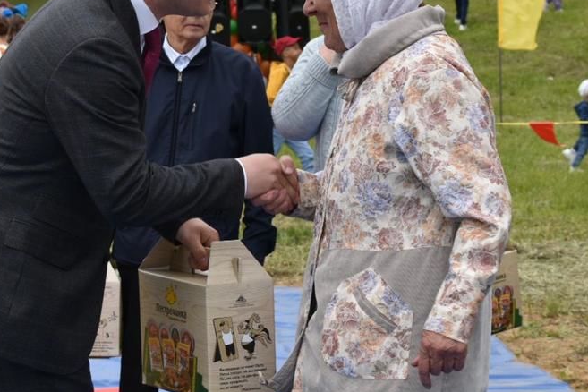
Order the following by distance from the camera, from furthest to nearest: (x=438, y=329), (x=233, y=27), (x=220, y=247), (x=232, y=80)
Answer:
(x=233, y=27) → (x=232, y=80) → (x=220, y=247) → (x=438, y=329)

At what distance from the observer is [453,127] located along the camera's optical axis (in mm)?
3050

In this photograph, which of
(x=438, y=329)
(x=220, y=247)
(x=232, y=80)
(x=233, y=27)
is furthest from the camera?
(x=233, y=27)

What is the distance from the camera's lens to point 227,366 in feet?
12.6

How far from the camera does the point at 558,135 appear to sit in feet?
57.6

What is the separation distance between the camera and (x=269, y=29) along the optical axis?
53.5ft

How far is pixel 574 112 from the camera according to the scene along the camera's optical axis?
61.9 feet

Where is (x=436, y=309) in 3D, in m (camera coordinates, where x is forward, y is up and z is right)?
(3.03, -0.24, 0.30)

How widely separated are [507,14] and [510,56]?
22.3 ft

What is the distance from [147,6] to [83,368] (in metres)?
0.83

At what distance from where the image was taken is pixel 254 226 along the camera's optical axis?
17.4ft

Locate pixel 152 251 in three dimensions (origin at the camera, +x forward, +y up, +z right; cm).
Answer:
(417, -16, -40)

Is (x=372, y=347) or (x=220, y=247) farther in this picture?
(x=220, y=247)

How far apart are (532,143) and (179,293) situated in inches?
514

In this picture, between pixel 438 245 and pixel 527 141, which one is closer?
pixel 438 245

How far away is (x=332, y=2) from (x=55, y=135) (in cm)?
67

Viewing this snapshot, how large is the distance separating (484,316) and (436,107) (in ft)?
1.74

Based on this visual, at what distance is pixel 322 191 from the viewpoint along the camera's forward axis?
3396 mm

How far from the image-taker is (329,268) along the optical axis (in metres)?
3.23

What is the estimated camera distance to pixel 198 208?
328cm

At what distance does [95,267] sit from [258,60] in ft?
43.7

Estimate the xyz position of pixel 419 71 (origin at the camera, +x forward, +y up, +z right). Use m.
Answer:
(3.11, 0.27, 0.27)

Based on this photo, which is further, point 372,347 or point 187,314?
point 187,314
